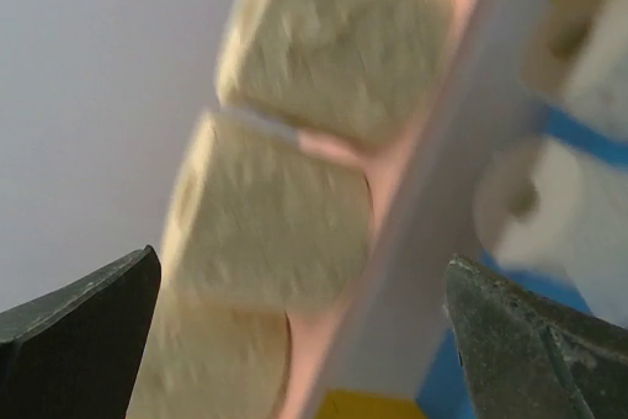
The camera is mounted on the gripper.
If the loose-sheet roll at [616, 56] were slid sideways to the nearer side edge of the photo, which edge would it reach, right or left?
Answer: right
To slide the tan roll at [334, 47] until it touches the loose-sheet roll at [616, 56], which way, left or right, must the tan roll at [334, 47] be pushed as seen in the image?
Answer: right
